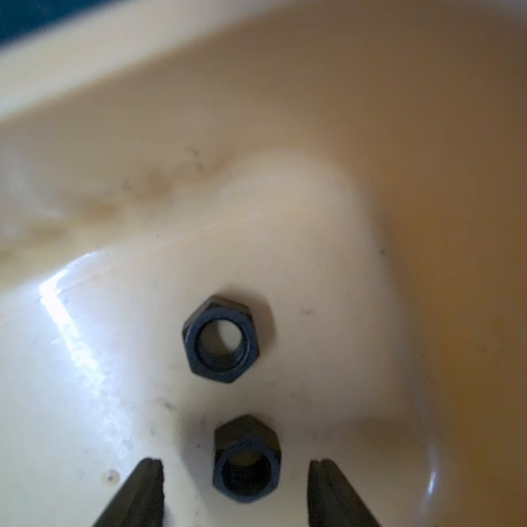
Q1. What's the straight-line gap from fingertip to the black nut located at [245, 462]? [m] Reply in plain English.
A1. My estimate: 0.016 m.

